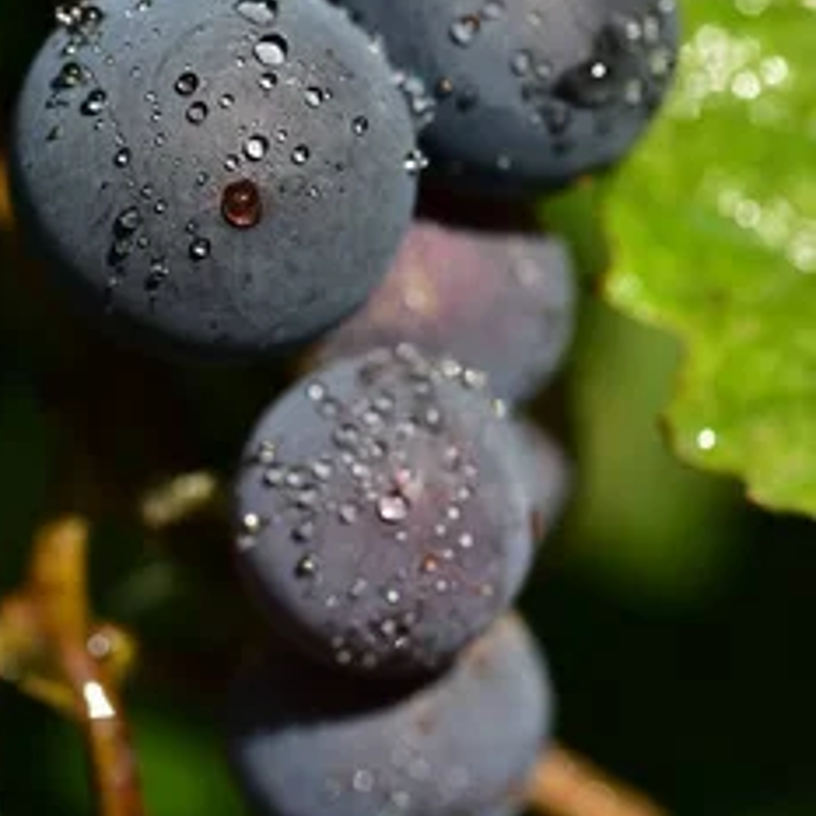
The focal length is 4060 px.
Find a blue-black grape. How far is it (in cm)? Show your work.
Location: (211, 159)
Endpoints: (40, 50), (386, 267)
Span in pixels = √((386 - 40)² + (267 - 50)²) = 408 px
True span ≈ 1.4 cm
Depth = focal length × true span / span in pixels = 4060 × 1.4 / 408 = 13.9 cm
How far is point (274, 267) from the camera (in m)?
0.14
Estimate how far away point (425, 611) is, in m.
0.15
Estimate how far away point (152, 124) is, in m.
0.14
